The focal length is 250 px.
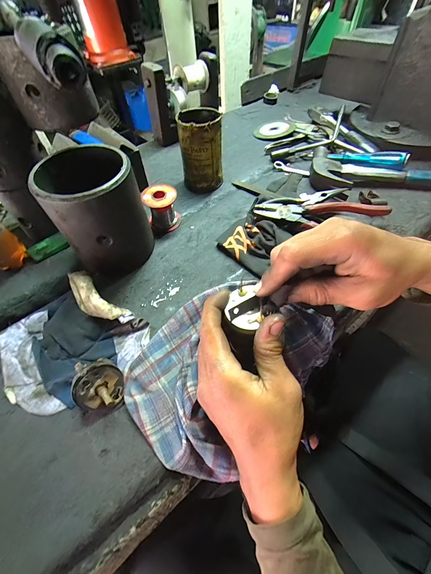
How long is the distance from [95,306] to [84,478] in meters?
0.17

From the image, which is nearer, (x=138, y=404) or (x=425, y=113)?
(x=138, y=404)

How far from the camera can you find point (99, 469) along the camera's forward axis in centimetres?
23.1

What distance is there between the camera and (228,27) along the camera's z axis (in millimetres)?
689

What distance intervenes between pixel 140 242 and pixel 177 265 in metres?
0.06

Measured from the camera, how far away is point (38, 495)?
0.23 m

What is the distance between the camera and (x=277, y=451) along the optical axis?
0.18 m

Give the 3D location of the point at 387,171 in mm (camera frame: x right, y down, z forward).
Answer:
(305, -205, 436)

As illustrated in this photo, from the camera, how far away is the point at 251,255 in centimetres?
36.2

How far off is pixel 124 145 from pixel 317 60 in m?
0.74

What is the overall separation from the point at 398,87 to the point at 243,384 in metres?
0.64

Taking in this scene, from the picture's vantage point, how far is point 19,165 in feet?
1.04

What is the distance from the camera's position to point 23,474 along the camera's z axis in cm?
23.4

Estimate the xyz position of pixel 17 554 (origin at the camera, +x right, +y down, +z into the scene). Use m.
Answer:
(-0.160, 0.217, 0.200)

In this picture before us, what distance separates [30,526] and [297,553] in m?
0.22

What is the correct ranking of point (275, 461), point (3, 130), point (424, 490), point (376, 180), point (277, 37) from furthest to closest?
1. point (277, 37)
2. point (376, 180)
3. point (424, 490)
4. point (3, 130)
5. point (275, 461)

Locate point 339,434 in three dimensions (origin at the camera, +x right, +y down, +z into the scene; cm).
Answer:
(22.4, 26.7, 44.5)

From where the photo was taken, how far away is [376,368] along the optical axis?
74.0cm

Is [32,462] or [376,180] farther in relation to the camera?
[376,180]

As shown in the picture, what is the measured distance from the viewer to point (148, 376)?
0.27 metres

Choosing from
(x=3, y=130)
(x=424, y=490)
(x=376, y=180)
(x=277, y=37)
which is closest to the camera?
(x=3, y=130)

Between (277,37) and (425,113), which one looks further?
(277,37)

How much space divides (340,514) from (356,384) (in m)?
0.45
